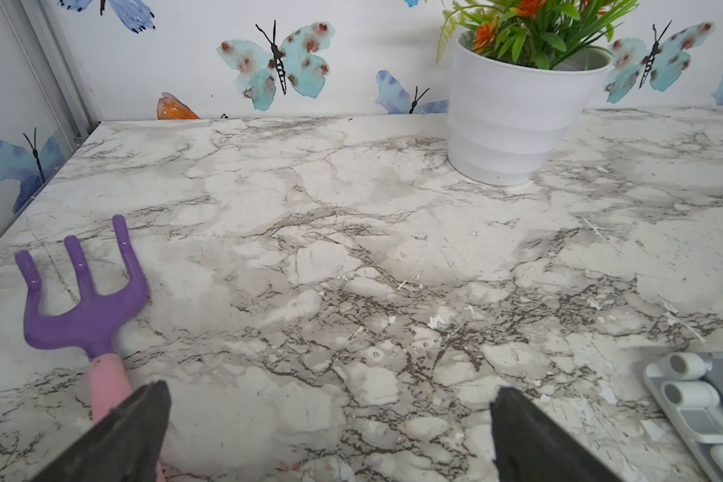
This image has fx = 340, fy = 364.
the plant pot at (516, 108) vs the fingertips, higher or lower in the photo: higher
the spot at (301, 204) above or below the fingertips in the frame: above
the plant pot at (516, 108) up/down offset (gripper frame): 29 mm up
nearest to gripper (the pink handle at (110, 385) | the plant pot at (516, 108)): the pink handle
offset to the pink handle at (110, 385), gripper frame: 120 mm to the left, 81 mm down, 65 mm forward
